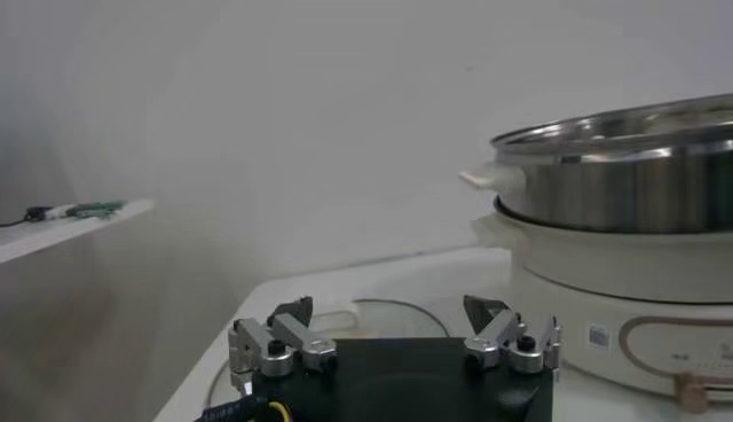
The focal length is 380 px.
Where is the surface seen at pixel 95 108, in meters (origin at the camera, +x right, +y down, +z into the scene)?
(-0.518, -0.208, 0.715)

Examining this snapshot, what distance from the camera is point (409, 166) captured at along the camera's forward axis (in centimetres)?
70.4

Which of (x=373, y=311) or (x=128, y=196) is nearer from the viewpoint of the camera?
(x=373, y=311)

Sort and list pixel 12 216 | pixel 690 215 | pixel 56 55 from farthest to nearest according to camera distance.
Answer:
1. pixel 12 216
2. pixel 56 55
3. pixel 690 215

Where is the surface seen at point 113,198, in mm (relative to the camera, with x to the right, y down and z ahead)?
(-508, -37, 754)

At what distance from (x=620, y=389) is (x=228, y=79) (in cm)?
71.5

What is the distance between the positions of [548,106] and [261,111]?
0.52m

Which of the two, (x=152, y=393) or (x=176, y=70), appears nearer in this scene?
(x=176, y=70)

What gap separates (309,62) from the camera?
0.67 meters

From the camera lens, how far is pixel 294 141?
0.70 meters

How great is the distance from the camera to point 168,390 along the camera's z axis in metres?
0.85

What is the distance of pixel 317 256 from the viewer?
0.75 metres

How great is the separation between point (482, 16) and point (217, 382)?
68.2cm

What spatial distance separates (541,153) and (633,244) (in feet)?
0.33

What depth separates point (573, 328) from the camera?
33.6 cm

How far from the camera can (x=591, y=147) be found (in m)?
0.28

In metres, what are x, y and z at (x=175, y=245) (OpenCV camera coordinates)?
(-0.389, 0.058, 0.766)

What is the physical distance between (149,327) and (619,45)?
41.48 inches

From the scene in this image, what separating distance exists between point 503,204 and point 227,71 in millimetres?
547

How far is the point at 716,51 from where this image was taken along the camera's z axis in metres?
0.62

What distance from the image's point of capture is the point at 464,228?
726mm

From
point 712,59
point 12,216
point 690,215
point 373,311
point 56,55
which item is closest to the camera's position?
point 690,215

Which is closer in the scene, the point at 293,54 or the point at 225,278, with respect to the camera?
the point at 293,54
